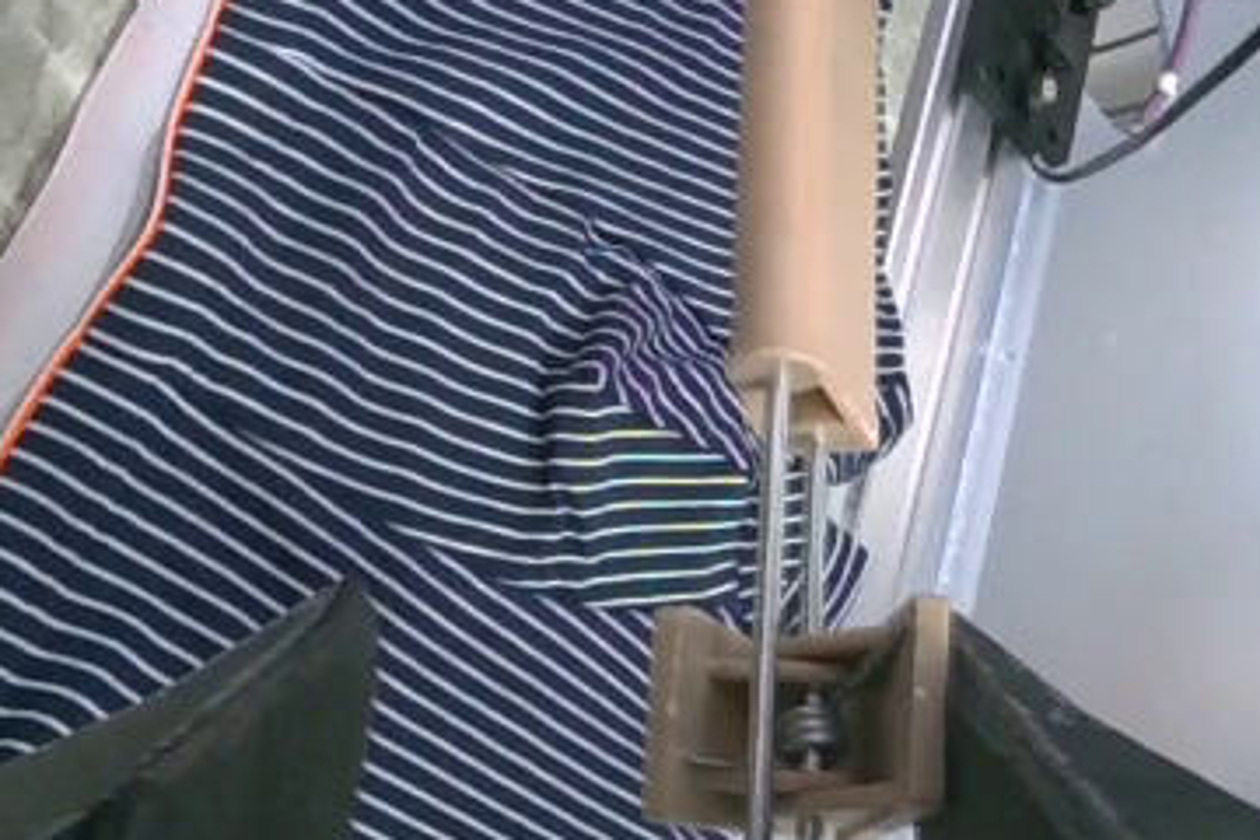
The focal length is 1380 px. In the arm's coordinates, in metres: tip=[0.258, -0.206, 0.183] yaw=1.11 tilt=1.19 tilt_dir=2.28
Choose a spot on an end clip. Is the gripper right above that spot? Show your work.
End clip: pixel (799, 726)
Spot straight below the gripper: (637, 629)
Error right in the image ≈ 0.003 m
Error up in the image ≈ -0.010 m
Image right, in the arm's axes = (cos(yaw), sin(yaw)) = (cos(1.11), sin(1.11)) = (0.445, 0.896)
Image up, in the arm's axes = (-sin(yaw), cos(yaw)) = (-0.896, 0.445)
Move = error right × image right + error up × image up = 0.003 × (0.445, 0.896) + (-0.010) × (-0.896, 0.445) = (0.010, -0.002) m
Goal = tip + move = (0.258, -0.206) + (0.010, -0.002) = (0.268, -0.208) m
Length of the move = √(0.010² + (-0.002)²) = 0.010 m
Lined up (within 0.02 m)? 0.010 < 0.02, so yes
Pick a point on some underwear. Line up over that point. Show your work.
Underwear: pixel (386, 250)
Spot straight below the gripper: (637, 629)
Error right in the image ≈ 0.067 m, after correcting for the viewing angle (in raw pixels, the point is left of the landing spot)
Error up in the image ≈ 0.094 m
Image right, in the arm's axes = (cos(yaw), sin(yaw)) = (cos(1.11), sin(1.11)) = (0.445, 0.896)
Image up, in the arm's axes = (-sin(yaw), cos(yaw)) = (-0.896, 0.445)
Move = error right × image right + error up × image up = 0.067 × (0.445, 0.896) + 0.094 × (-0.896, 0.445) = (-0.054, 0.102) m
Goal = tip + move = (0.258, -0.206) + (-0.054, 0.102) = (0.204, -0.104) m
Length of the move = √((-0.054)² + 0.102²) = 0.115 m
Already lined up (within 0.02 m)? 0.115 ≥ 0.02, so no
